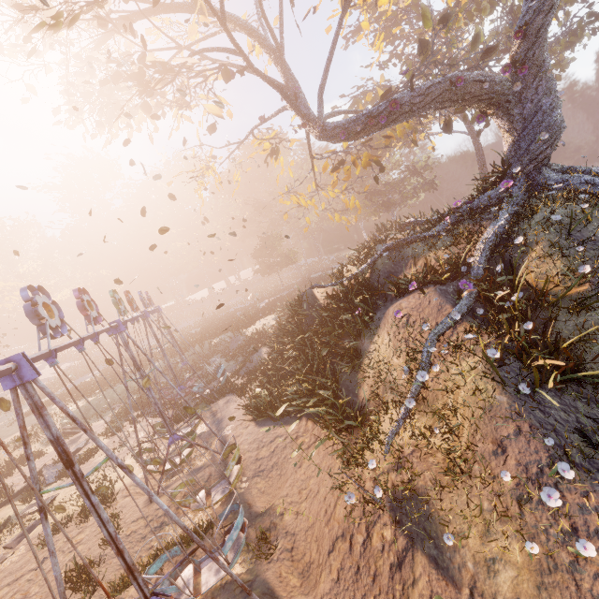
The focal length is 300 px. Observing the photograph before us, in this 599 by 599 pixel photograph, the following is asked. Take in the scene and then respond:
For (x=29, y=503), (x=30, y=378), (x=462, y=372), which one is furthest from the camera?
(x=29, y=503)

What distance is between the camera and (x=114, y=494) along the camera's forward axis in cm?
1173

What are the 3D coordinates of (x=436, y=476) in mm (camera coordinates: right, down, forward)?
(2756, 3565, 6020)

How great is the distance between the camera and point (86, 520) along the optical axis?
10.8 m

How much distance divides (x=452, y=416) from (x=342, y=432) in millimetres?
3413

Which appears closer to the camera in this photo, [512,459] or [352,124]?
[512,459]

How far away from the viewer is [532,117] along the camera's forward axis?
1051 cm

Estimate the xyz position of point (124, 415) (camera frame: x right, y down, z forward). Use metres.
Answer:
(-12.19, 8.07, 20.92)

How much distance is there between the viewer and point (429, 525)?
5516 millimetres

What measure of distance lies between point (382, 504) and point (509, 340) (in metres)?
4.76

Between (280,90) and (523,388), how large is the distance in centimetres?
1404

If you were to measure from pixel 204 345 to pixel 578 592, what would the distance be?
28.8 metres

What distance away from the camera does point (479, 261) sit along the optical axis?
924cm

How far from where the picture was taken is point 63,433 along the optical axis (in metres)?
21.3

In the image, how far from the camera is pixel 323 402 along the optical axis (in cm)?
1035

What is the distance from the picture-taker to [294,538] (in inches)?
296

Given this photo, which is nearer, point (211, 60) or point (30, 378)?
point (30, 378)

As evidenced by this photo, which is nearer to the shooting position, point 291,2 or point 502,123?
point 502,123

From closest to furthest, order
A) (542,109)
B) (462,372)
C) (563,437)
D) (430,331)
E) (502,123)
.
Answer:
(563,437)
(462,372)
(430,331)
(542,109)
(502,123)

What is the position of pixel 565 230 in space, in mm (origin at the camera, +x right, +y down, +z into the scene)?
(7481, -1933, 8414)

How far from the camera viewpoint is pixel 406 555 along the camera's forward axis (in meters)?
5.47

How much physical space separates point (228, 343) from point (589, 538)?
26978 millimetres

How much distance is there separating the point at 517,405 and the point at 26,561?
606 inches
